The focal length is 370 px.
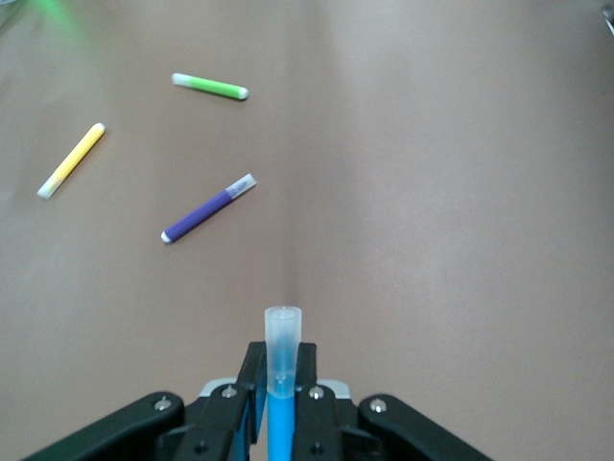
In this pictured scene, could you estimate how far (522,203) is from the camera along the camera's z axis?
380 millimetres

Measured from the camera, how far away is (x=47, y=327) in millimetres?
448

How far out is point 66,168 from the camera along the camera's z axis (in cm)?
53.8

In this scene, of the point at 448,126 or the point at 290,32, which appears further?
the point at 290,32

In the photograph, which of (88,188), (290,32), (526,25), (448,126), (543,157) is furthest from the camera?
(290,32)

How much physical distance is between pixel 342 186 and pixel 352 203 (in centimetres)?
2.5

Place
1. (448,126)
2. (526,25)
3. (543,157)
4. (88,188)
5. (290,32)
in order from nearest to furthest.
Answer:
1. (543,157)
2. (448,126)
3. (526,25)
4. (88,188)
5. (290,32)

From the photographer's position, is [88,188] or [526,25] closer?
[526,25]

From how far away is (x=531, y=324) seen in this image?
335 mm

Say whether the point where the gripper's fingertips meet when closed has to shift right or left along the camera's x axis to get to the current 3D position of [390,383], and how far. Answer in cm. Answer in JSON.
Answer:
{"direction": "right", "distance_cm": 8.6}

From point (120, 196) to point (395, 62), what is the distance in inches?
16.23

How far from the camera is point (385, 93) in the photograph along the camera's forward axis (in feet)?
1.554

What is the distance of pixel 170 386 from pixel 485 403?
30.6 centimetres

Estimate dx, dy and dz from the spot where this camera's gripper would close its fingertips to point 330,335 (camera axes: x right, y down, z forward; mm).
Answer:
(32, 44, 207)

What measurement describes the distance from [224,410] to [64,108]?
0.676m

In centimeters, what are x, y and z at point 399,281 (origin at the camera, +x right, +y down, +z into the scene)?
(9.2, 5.1, 37.7)

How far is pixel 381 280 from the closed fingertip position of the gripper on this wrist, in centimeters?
23.3

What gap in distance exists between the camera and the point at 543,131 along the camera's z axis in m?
0.406

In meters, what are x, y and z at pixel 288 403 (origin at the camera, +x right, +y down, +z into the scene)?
(-0.009, 0.074, 0.159)

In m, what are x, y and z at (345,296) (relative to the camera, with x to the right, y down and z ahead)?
(0.038, 0.066, 0.383)

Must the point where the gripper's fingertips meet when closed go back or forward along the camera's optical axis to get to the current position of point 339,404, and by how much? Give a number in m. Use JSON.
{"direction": "back", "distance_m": 0.046}

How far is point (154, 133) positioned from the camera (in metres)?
0.537

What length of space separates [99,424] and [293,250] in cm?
31.8

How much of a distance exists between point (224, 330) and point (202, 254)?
9.6cm

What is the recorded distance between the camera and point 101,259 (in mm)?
469

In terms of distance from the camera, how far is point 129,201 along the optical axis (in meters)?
0.497

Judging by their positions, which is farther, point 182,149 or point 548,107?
point 182,149
